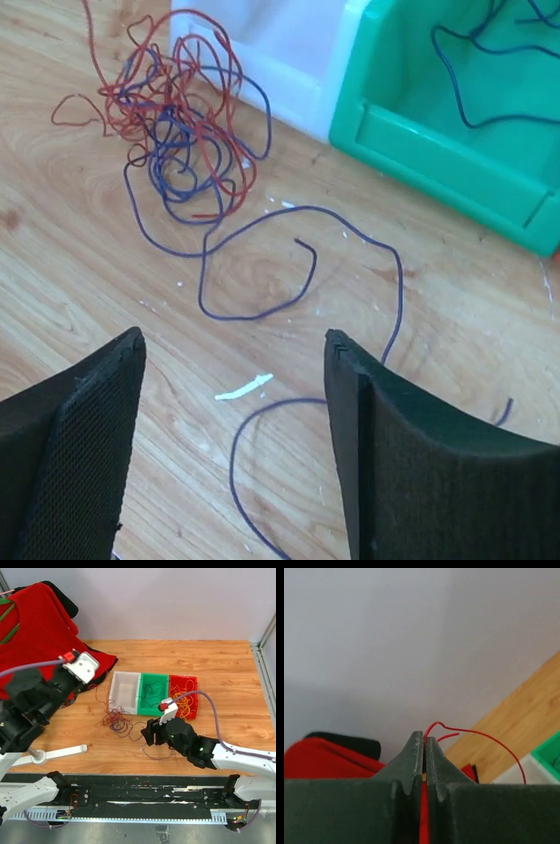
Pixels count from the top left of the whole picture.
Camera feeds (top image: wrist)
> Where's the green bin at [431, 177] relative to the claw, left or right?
Right
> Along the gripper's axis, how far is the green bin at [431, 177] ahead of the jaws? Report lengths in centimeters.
11 cm
